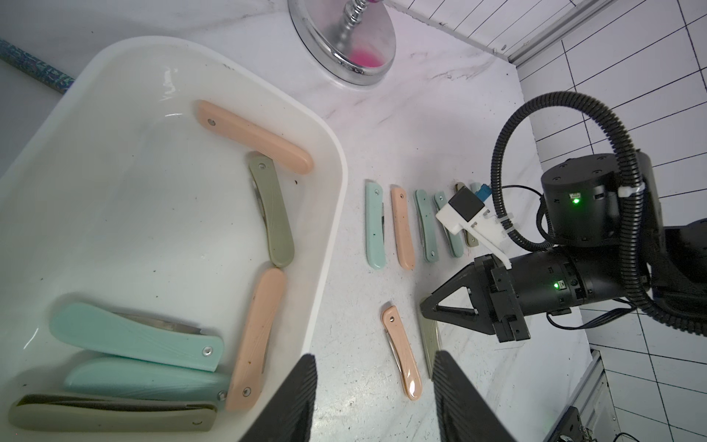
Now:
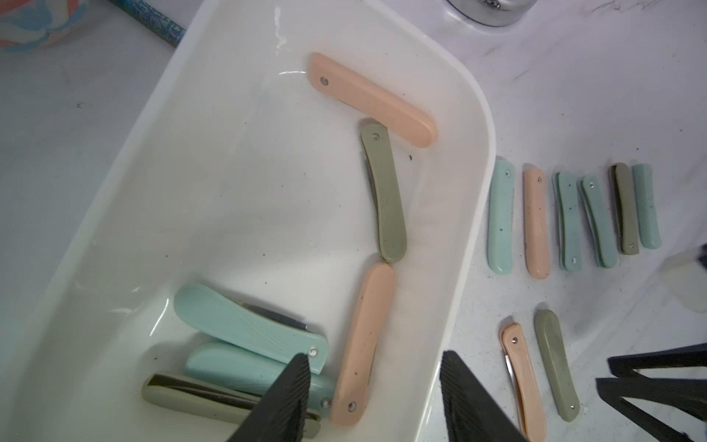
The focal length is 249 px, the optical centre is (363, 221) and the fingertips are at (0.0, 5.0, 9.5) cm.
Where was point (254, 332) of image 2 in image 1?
[146, 341]
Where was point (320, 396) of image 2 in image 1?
[216, 391]
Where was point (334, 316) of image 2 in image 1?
[230, 318]
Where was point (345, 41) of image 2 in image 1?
[225, 94]
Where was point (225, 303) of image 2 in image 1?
[112, 318]
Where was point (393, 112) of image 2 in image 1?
[274, 148]
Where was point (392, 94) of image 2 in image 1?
[272, 134]
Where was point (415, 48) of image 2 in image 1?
[281, 103]
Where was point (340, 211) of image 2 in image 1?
[232, 228]
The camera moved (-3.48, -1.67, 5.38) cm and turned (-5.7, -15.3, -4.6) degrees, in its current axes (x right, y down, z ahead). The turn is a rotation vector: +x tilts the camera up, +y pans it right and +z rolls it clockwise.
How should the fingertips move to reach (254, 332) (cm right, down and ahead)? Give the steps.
Same point in image 1: (146, 341)
Lens distortion: small
Corrected for the turn = (146, 341) rotated by (5.7, 15.3, 4.6) degrees = (242, 283)
Disparity in y = 283 − 332 = -49 px
Pixels from centre = 283 − 221 = 62 px
Depth = (focal length × move down − pixels from centre × move ahead) / disparity = (249 × (-1.67) − 62 × 5.38) / (-49) = (-415.83 − 333.56) / (-49) = -749.39 / (-49) = 15.3 cm
Right of the camera ≈ -6.7 cm
Down from the camera ≈ 6.4 cm
Offset = (right, down, depth) − fingertips = (-6.7, 6.4, 15.3) − (0.0, 5.0, 9.5) = (-6.7, 1.4, 5.8) cm
Between the fingers? no
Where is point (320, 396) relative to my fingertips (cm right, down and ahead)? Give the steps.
Same point in image 1: (216, 391)
Lens distortion: small
Corrected for the turn = (216, 391) rotated by (5.7, 15.3, 4.6) degrees = (291, 333)
Disparity in y = 333 − 396 = -63 px
Pixels from centre = 333 − 221 = 112 px
Depth = (focal length × move down − pixels from centre × move ahead) / disparity = (249 × (-1.67) − 112 × 5.38) / (-63) = (-415.83 − 602.56) / (-63) = -1018.39 / (-63) = 16.2 cm
Right of the camera ≈ -2.9 cm
Down from the camera ≈ 10.7 cm
Offset = (right, down, depth) − fingertips = (-2.9, 10.7, 16.2) − (0.0, 5.0, 9.5) = (-2.9, 5.7, 6.7) cm
Between the fingers? no
